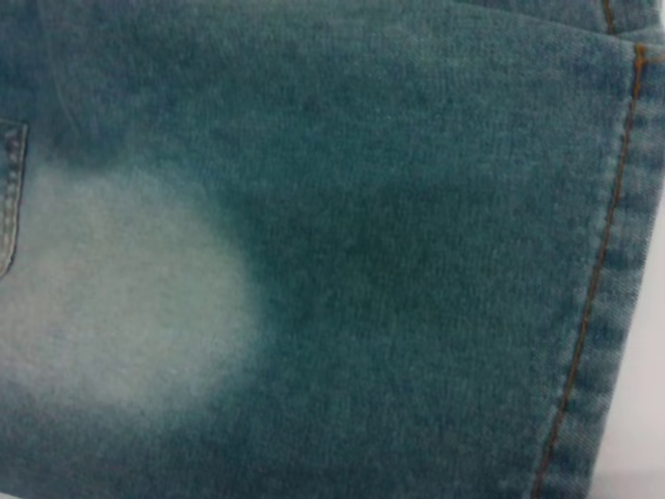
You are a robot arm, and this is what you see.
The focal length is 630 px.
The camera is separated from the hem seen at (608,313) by 7.8 inches.
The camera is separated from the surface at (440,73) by 8.6 inches.
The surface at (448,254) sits 8.5 inches from the camera.
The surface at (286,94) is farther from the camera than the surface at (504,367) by 1.4 inches.
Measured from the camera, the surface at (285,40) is 8.9 inches away.
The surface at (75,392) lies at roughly 9.7 inches from the camera.
